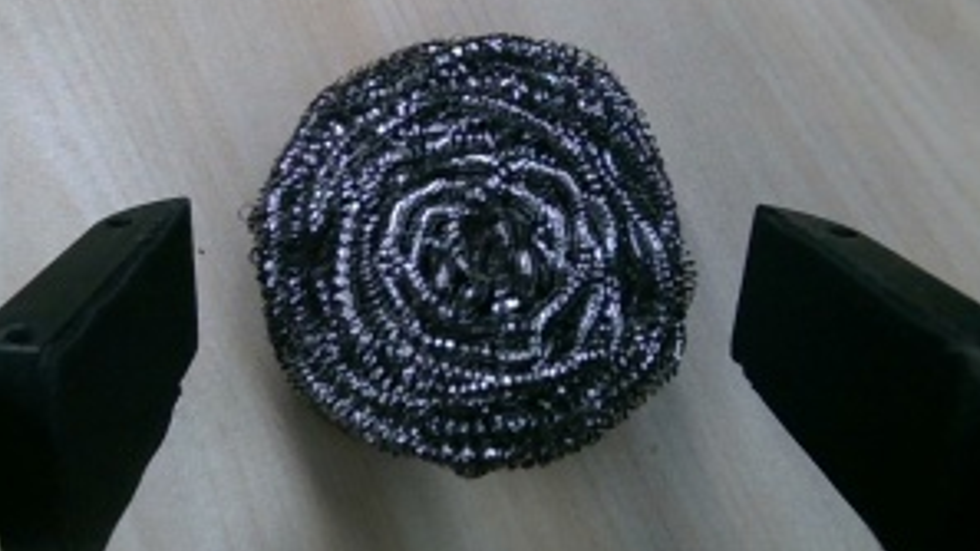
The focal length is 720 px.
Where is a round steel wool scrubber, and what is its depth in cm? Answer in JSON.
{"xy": [476, 265], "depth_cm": 8.7}
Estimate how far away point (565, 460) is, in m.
0.120
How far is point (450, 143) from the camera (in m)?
0.090
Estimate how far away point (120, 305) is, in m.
0.072
